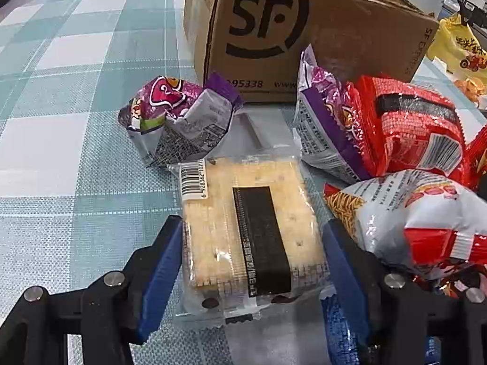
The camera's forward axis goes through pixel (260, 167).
- Give three numbers, x, y, z, in cm: the position of the cracker pack relative to the camera, with axes x forward, y left, z up.
= (11.3, 0.2, -3.1)
